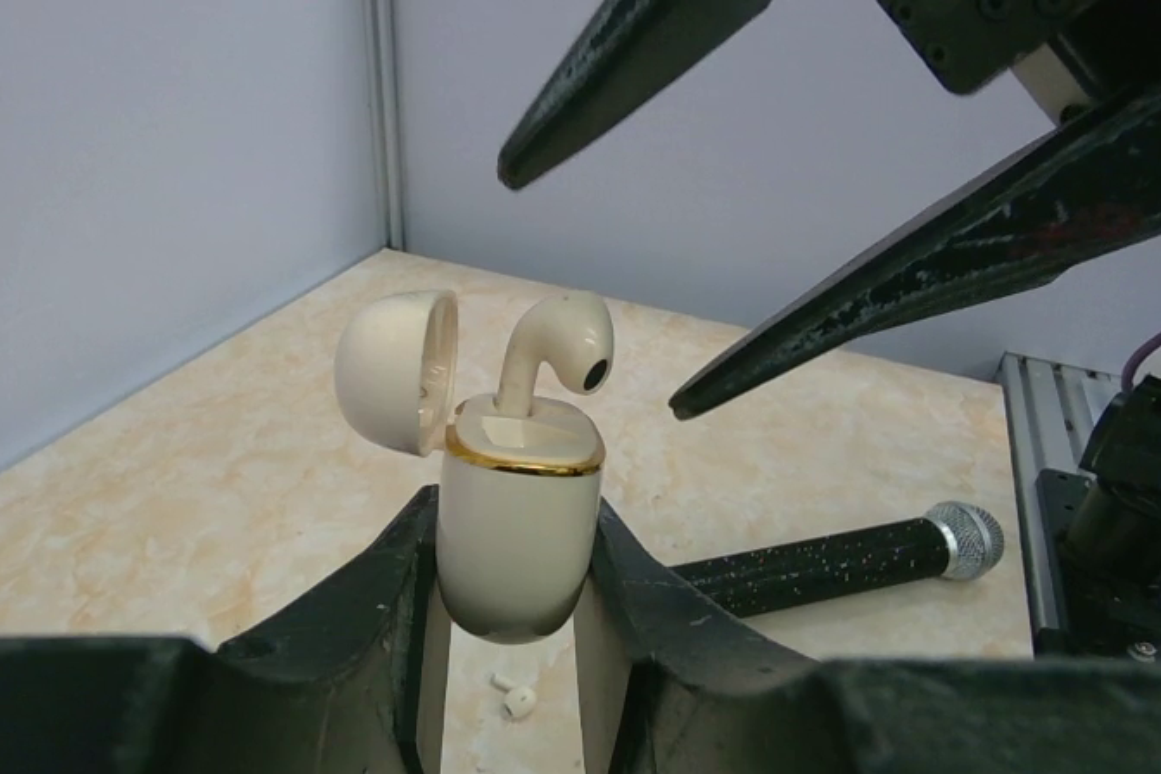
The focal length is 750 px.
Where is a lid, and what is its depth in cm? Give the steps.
Location: (398, 341)
Endpoints: (390, 448), (399, 294)
Size in the image = √((399 - 390)² + (448 - 294)²) = 154 px
True size ≈ 2.0 cm
Distance = focal length × true size / size in the image = 750 × 2.0 / 154 = 9.7 cm
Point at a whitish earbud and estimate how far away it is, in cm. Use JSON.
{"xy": [560, 337], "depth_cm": 11.6}
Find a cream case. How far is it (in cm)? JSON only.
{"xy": [520, 441], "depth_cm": 9.8}
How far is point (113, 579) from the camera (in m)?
0.480
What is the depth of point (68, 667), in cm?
3.3
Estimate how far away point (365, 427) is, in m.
0.096
